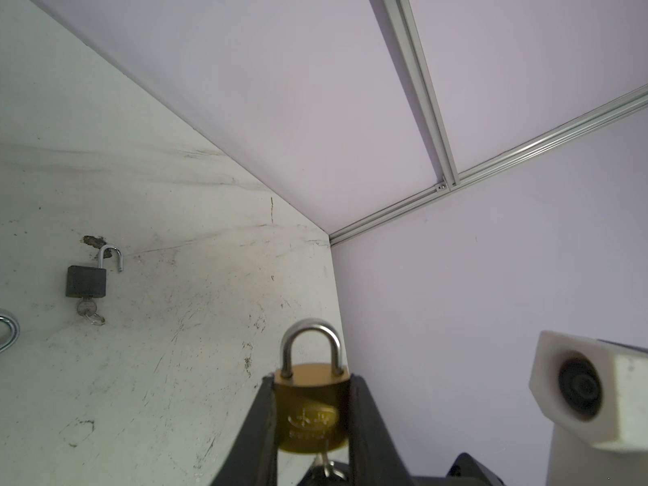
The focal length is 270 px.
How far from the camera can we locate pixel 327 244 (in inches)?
33.40

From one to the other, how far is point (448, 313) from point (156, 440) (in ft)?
2.08

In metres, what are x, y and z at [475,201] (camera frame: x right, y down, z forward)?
(0.398, -0.102, 0.734)

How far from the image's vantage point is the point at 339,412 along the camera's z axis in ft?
0.27

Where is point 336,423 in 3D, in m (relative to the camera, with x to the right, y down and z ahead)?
(0.003, 0.044, 0.073)

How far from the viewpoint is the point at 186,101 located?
48.4 cm

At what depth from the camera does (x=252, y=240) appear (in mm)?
542

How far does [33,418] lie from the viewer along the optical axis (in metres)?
0.22

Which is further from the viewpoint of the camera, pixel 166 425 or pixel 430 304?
pixel 430 304

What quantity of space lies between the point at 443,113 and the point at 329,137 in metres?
0.24

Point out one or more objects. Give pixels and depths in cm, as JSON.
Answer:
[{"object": "brass padlock", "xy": [312, 414], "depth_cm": 8.1}]

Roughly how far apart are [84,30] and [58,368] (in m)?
0.43

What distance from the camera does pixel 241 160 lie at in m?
0.61

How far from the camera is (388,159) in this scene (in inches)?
26.65

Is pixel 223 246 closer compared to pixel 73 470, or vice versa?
pixel 73 470

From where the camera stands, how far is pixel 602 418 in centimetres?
9.3

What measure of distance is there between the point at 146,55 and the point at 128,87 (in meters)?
0.06

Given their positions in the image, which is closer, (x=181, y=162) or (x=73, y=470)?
(x=73, y=470)
